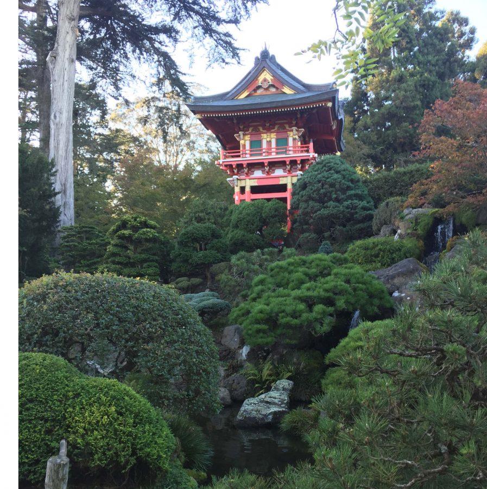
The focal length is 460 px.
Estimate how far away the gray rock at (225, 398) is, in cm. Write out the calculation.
Opposite edges: (221, 387), (226, 406)
Actual span ≈ 30.3 cm
Apparent span = √((226 - 221)² + (406 - 387)²) = 20 px
Depth = focal length · actual span / apparent span = 460 · 30.3 / 20 = 696.9 cm
